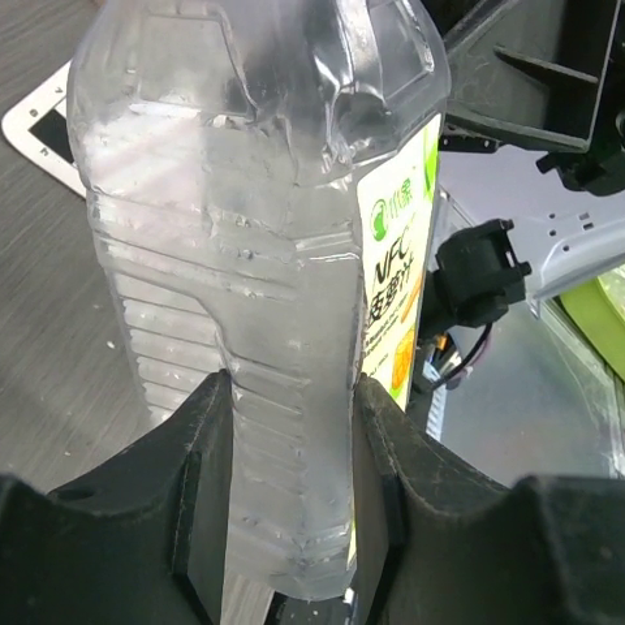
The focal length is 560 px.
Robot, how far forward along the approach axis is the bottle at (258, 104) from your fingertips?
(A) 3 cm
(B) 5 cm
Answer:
A
